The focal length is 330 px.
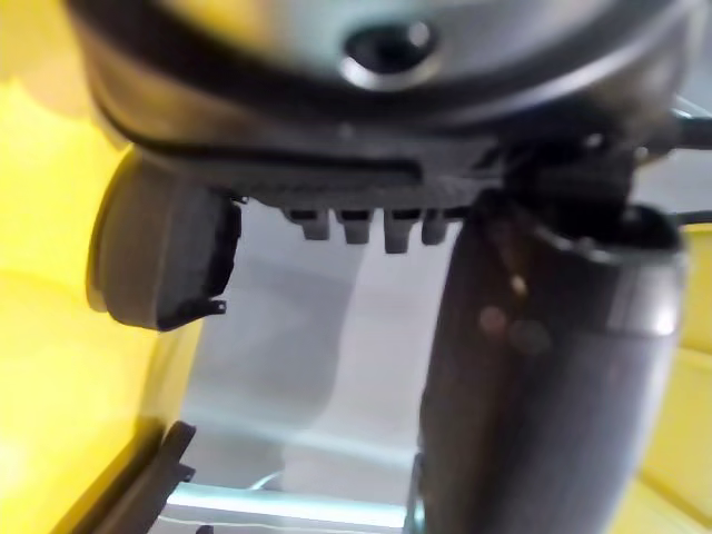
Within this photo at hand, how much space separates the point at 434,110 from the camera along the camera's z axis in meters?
0.04

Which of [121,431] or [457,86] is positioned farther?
[121,431]

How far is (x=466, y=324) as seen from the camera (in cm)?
5.4

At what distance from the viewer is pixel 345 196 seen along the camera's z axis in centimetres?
6.9

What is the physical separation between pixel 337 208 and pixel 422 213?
0.03 m

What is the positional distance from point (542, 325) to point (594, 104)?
0.099 ft

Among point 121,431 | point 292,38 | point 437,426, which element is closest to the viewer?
point 292,38

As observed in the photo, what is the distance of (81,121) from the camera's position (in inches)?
6.89

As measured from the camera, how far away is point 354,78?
0.143ft

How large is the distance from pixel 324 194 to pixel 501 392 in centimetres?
4.9

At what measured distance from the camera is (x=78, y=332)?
0.708ft

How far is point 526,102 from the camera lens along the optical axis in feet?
0.14

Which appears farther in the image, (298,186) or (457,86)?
(298,186)

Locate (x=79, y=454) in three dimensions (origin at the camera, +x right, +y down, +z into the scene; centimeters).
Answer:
(-22.2, 13.0, 25.1)

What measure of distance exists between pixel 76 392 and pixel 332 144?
0.28m

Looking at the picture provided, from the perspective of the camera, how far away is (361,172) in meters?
0.06

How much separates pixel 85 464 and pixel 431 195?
0.35 metres

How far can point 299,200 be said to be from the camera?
7.5 centimetres

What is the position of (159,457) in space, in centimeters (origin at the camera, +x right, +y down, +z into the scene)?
(-23.7, 19.4, 37.3)

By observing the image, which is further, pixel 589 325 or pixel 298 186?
pixel 298 186

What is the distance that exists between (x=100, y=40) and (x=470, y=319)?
0.06m

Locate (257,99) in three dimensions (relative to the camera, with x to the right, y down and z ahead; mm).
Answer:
(-15, -25, 45)

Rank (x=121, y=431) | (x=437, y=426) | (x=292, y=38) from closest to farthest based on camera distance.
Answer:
(x=292, y=38) → (x=437, y=426) → (x=121, y=431)
